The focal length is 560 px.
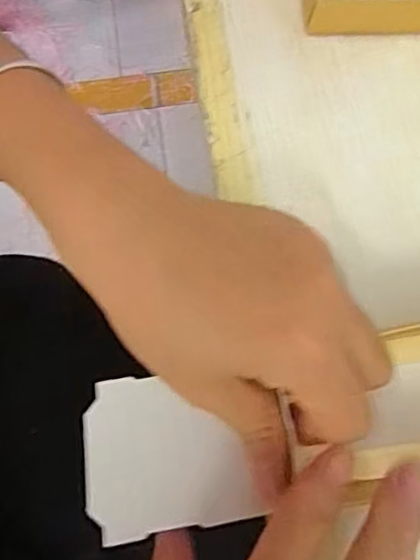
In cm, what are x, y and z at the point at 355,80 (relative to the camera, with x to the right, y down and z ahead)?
(7.4, -10.1, 26.3)

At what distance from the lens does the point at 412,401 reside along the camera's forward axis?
241 mm

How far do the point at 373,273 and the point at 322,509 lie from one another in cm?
9.7

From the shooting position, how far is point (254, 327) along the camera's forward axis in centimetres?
18.2

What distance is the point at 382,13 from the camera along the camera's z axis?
0.248 metres

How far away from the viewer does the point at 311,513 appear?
7.43 inches

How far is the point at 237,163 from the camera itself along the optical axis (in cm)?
25.5

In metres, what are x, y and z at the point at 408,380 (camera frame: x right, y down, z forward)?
(0.080, 0.036, 0.243)

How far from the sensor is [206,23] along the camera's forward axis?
0.265 metres

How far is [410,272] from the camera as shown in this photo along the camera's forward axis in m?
0.248

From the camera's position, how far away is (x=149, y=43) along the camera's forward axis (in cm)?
105.5

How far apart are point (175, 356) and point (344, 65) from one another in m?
0.169

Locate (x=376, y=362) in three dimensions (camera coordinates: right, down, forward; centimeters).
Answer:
(5.6, 2.4, 20.2)

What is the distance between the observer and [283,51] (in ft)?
0.864
